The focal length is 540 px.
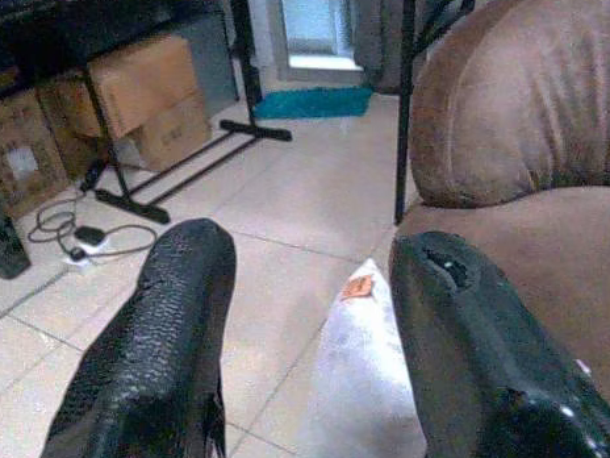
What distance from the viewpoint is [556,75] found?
0.849 meters

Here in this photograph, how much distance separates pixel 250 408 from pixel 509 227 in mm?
608

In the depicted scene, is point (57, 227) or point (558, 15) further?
point (57, 227)

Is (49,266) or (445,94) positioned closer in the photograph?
(445,94)

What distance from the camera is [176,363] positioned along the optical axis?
6.1cm

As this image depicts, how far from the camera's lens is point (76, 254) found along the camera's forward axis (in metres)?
1.477

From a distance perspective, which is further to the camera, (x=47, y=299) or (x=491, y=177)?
(x=47, y=299)

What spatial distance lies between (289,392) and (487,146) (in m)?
0.613

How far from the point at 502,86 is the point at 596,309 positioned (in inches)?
14.34

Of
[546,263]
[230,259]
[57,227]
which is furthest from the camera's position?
[57,227]

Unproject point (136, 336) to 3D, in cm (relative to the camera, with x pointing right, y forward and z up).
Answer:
(-2.0, 6.2, -1.3)

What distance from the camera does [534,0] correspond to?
0.856 metres

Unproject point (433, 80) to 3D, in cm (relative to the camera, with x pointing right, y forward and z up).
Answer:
(20.3, 84.6, 23.4)

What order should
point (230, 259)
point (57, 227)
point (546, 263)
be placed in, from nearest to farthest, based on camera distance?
1. point (230, 259)
2. point (546, 263)
3. point (57, 227)

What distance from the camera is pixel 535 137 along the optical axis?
2.854 ft

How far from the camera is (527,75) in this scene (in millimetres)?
840

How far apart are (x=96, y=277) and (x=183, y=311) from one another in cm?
150.8

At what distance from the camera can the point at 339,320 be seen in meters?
0.758

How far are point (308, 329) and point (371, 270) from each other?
477 millimetres

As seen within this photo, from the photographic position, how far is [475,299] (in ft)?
0.238

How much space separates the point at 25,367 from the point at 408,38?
116.5 centimetres

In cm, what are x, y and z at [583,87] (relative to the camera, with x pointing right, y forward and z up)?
(43.9, 85.7, 22.4)

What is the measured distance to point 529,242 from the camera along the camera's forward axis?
769 mm
